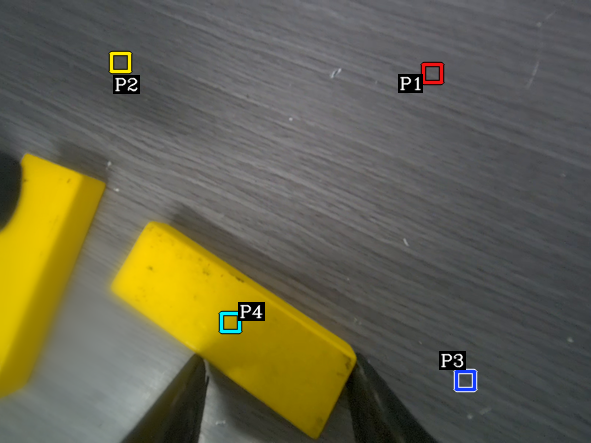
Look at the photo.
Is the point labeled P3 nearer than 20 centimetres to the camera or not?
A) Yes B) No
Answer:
A
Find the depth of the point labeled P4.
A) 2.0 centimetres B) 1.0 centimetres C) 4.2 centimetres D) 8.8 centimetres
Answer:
D
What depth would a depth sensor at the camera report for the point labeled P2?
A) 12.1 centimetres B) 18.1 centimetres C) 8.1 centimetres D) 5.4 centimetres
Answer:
A
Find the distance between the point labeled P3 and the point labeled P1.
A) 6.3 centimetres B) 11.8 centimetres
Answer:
B
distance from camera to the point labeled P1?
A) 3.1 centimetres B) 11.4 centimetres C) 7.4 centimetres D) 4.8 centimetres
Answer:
B
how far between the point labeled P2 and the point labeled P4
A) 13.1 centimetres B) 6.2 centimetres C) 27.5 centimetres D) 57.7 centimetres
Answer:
A
